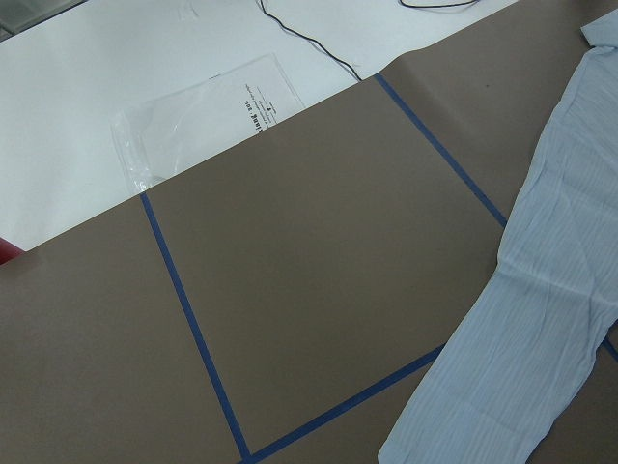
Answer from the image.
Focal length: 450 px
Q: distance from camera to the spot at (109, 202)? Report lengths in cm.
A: 79.0 centimeters
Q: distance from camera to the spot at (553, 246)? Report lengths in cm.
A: 53.6 centimeters
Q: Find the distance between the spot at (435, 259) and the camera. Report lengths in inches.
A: 21.8 inches
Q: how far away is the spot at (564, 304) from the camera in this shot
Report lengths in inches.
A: 19.9 inches
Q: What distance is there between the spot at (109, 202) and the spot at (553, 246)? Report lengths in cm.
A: 69.5 centimeters
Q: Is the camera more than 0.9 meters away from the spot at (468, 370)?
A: no
